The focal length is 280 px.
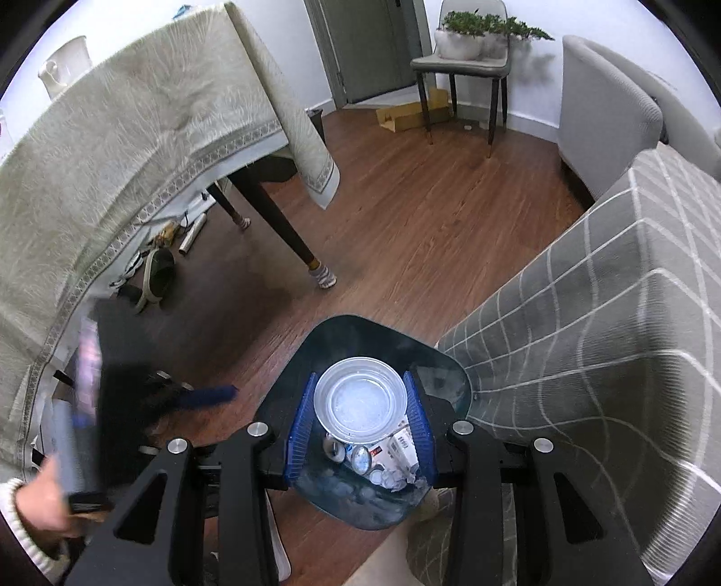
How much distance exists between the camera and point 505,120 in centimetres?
110.3

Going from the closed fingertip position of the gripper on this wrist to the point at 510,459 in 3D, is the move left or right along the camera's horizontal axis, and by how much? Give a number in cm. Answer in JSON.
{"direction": "right", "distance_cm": 4.4}

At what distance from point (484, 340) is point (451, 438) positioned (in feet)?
0.683

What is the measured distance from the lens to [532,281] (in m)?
0.175

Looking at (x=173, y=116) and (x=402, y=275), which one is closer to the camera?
(x=173, y=116)

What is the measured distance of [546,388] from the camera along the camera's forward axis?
12.7 cm

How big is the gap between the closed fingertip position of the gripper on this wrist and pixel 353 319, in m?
0.232

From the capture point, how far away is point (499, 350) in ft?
0.763

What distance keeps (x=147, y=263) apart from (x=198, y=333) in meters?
0.479

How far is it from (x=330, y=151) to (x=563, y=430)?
4.873 ft

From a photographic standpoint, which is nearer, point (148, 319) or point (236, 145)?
point (236, 145)

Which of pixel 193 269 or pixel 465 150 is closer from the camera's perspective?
pixel 193 269

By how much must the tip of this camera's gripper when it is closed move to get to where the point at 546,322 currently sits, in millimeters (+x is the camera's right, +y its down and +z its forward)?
(124, -24, 25)

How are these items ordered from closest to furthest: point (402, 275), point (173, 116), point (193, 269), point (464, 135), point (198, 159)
point (173, 116) < point (198, 159) < point (402, 275) < point (193, 269) < point (464, 135)

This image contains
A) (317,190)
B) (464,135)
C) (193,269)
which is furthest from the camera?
(464,135)

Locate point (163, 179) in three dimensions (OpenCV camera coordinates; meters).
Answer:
(-0.268, -0.169, 0.278)

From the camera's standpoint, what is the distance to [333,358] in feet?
1.378

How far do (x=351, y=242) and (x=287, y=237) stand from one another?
10.86 inches

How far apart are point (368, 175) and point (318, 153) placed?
71.8 centimetres

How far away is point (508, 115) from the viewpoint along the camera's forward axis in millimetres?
1105

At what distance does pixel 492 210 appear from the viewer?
2.665 feet

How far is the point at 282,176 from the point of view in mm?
1168

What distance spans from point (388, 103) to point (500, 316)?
207.8 centimetres

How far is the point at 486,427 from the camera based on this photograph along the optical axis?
0.214m

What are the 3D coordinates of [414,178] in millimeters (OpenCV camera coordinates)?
(214, -491, 991)

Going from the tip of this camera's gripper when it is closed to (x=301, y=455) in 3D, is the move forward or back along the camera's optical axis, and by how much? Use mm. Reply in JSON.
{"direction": "back", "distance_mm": 51}

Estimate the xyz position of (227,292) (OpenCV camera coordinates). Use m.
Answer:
(-0.441, -0.038, 0.848)
